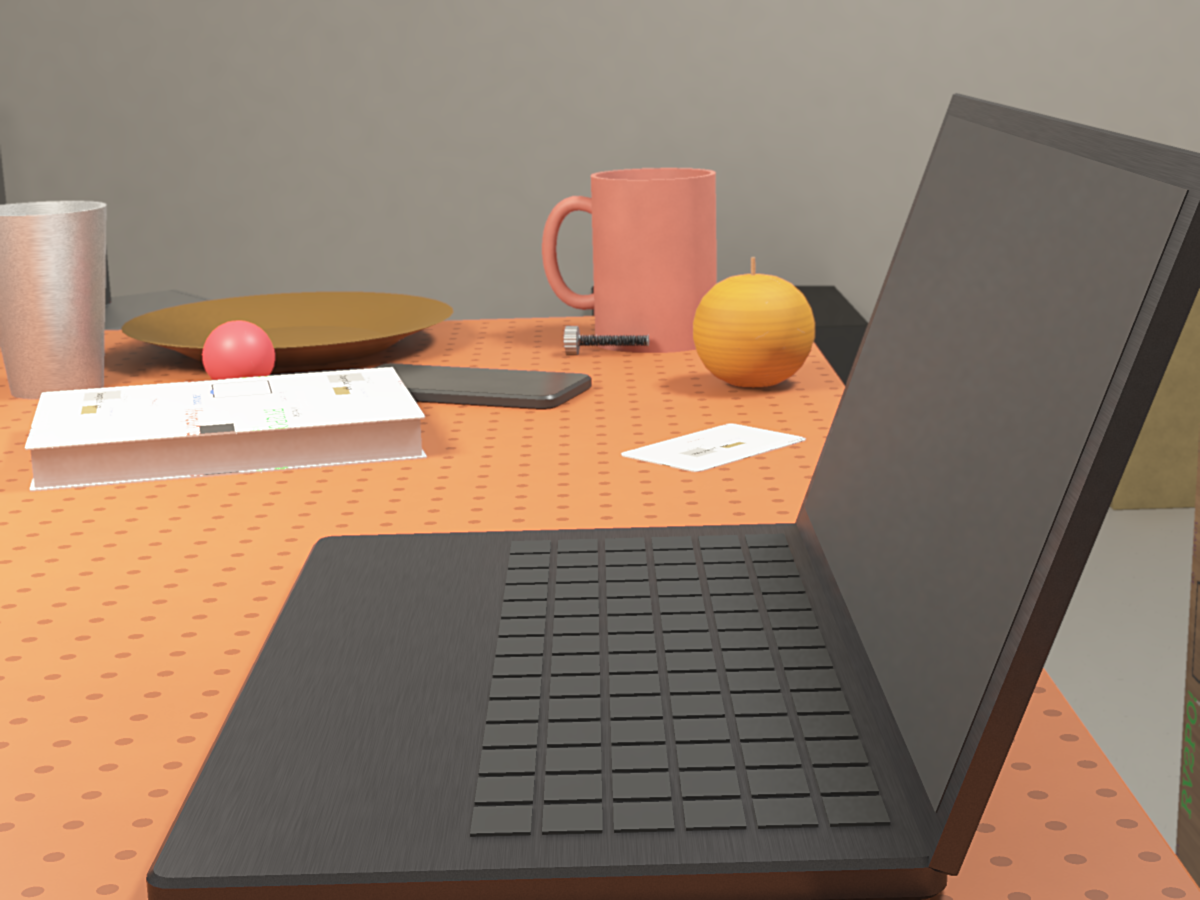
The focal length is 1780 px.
Given 0.3 m, is the laptop at (x=740, y=642) nearer the camera than that? Reply YES or NO. NO
Given 0.85 m, is the bolt at (x=598, y=340) nearer the camera than that? Reply YES or NO. NO
Given 0.5 m, is the phone at (x=490, y=386) nearer the camera than that? Reply YES or NO. NO
Given 6 m, is pixel (x=706, y=53) nearer the camera than that? Reply YES or NO. YES
Given 2 m, is pixel (x=1175, y=414) nearer the camera than that? Reply YES or NO. NO
Given 0.9 m, is pixel (x=462, y=806) nearer the camera than that? Reply YES or NO. YES
Is the distance from the camera to pixel (x=848, y=602) smaller than the distance from the camera to the cup at (x=52, y=296)? Reply YES or NO. YES
